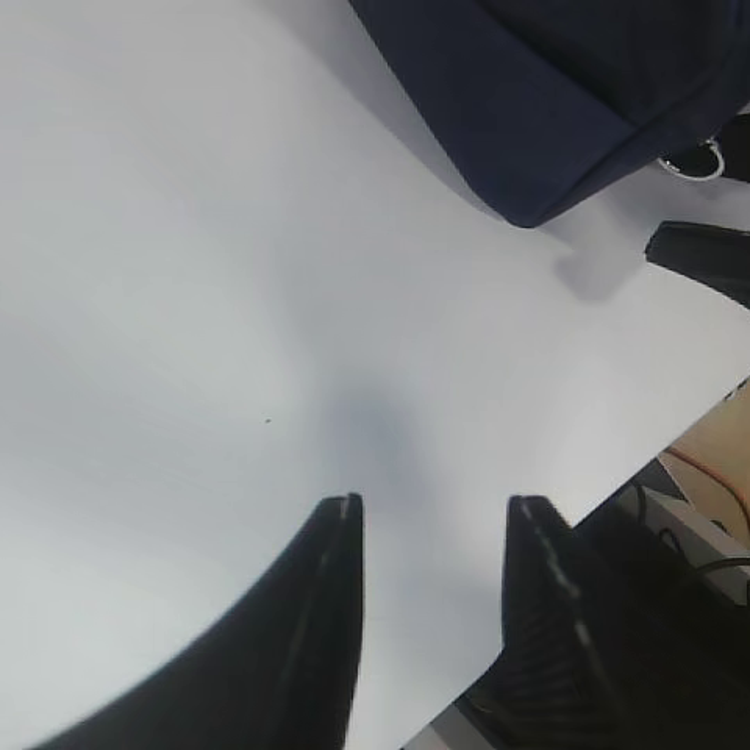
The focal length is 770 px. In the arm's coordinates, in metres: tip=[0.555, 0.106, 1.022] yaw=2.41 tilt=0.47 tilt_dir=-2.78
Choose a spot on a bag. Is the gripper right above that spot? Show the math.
Bag: at (549, 97)
Going straight down, the gripper lands at: (309, 439)
Offset right in the image ≈ 0.075 m
Offset up in the image ≈ 0.131 m
Image right, in the arm's axes = (cos(yaw), sin(yaw)) = (cos(2.41), sin(2.41)) = (-0.744, 0.668)
Image up, in the arm's axes = (-sin(yaw), cos(yaw)) = (-0.668, -0.744)
Move = offset right × image right + offset up × image up = 0.075 × (-0.744, 0.668) + 0.131 × (-0.668, -0.744) = (-0.143, -0.047) m
Goal = tip + move = (0.555, 0.106) + (-0.143, -0.047) = (0.412, 0.059) m
Distance to move = √((-0.143)² + (-0.047)²) = 0.151 m
Lined up (within 0.02 m)? 0.151 ≥ 0.02, so no
